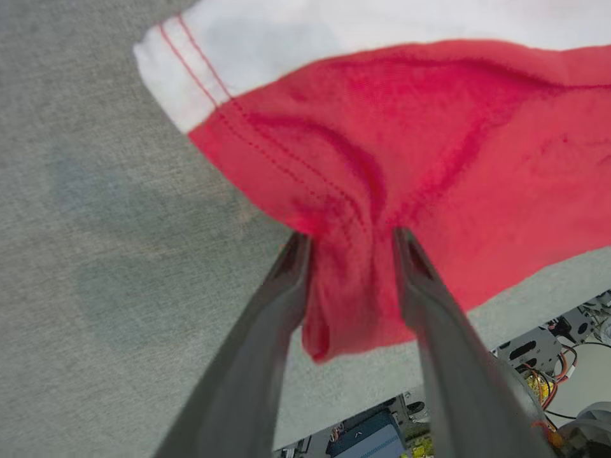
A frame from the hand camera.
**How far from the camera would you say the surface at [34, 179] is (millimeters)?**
115

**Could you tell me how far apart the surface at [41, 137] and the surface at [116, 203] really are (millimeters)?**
31

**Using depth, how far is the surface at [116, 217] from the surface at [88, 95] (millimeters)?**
43

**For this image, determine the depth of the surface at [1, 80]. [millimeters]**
104

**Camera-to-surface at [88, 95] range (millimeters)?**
109

